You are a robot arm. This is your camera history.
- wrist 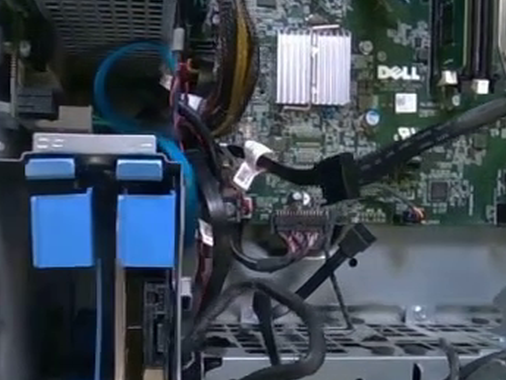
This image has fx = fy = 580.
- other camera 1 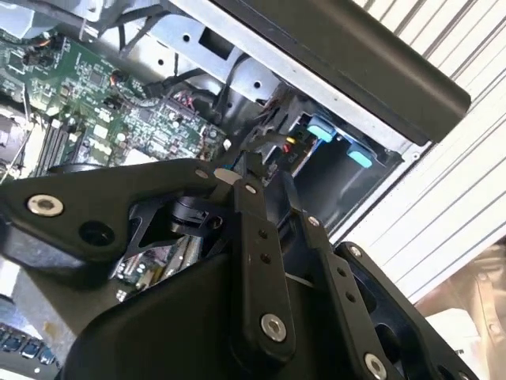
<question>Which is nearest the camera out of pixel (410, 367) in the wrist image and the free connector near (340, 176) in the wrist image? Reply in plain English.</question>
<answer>Pixel (410, 367) in the wrist image is in front.</answer>
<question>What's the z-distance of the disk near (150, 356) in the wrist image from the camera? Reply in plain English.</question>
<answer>Somewhere near 20.9 centimetres.</answer>
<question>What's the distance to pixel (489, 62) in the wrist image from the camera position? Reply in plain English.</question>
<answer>The depth is 36.8 centimetres.</answer>
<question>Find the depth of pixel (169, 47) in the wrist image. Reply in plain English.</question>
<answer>I'd say 26.0 centimetres.</answer>
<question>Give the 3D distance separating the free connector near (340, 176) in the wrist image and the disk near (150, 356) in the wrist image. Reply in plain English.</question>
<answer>Looks like 18.0 centimetres.</answer>
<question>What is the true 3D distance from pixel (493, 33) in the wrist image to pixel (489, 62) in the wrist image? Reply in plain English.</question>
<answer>About 2.1 centimetres apart.</answer>
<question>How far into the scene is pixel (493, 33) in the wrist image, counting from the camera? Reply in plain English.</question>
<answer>Looks like 37.6 centimetres.</answer>
